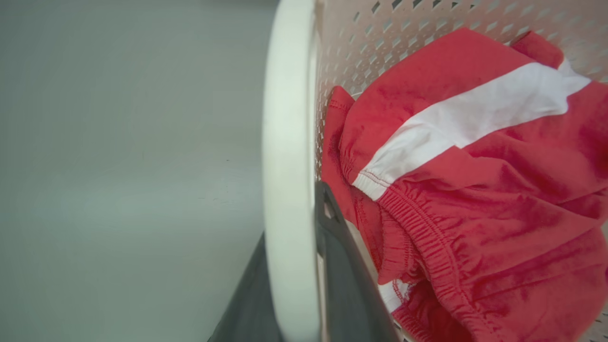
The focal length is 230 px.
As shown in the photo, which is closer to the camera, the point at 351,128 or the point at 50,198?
the point at 351,128

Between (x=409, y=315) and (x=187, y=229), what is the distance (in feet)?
0.726

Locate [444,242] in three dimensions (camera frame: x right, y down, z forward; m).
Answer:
(0.085, 0.038, 0.139)

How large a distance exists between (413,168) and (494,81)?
80 mm

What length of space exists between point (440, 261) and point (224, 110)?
23.8 cm

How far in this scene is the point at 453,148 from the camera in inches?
5.71

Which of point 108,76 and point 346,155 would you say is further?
point 108,76

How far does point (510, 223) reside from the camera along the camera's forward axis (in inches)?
5.42

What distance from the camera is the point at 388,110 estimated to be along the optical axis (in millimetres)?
150

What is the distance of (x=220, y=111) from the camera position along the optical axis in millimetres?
249

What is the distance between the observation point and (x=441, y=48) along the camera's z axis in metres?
0.146

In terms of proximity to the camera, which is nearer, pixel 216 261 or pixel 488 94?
pixel 488 94

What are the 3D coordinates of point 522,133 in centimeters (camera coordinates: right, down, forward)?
(14.7, -3.2, 15.0)

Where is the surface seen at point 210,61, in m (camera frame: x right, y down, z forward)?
(-0.105, -0.133, 0.253)

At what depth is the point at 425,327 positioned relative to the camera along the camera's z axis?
14.7 cm

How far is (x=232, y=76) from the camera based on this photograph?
9.89 inches

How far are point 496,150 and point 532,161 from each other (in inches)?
0.88

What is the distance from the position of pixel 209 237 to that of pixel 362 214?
0.170 metres

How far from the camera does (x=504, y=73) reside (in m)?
0.142

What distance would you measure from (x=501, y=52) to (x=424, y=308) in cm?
17.4

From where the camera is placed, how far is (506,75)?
0.466ft
